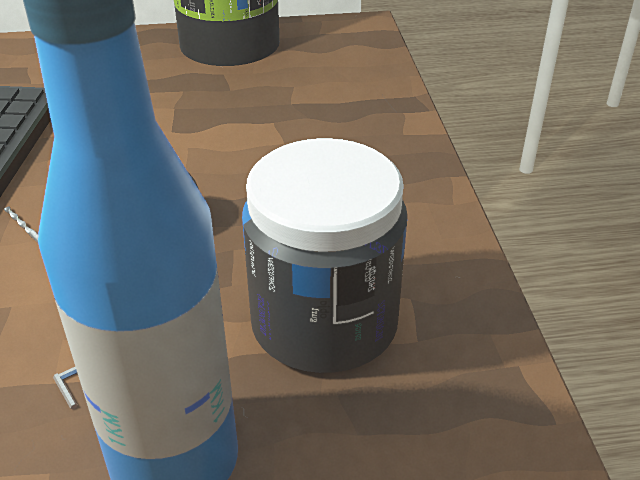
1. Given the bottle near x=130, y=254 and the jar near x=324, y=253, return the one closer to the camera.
I'd say the bottle.
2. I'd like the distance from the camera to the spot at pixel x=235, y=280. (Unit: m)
0.456 m.
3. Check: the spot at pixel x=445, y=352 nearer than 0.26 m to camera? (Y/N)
N
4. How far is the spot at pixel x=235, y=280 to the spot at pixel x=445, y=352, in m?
Just about 0.128 m.
